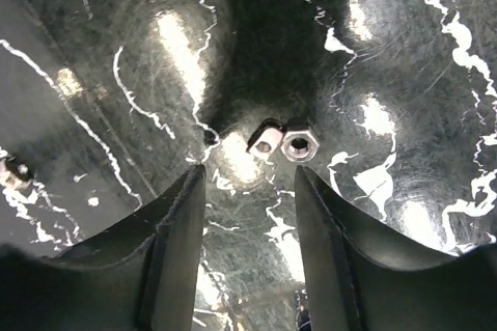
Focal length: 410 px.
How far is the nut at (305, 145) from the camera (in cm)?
15.1
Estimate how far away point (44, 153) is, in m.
0.17
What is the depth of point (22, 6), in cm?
13.9
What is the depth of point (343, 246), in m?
0.08
